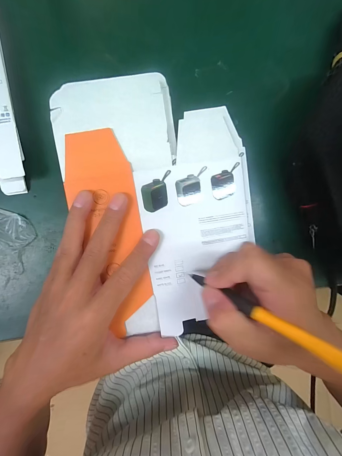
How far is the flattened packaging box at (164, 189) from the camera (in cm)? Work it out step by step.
Endpoints: (148, 72), (148, 333)
Real span: about 22.9 cm
Span in pixels = 333 - 72 = 261 px
Focal length: about 210 px
Distance = focal length * real span / span in pixels = 210 * 22.9 / 261 = 18.4 cm
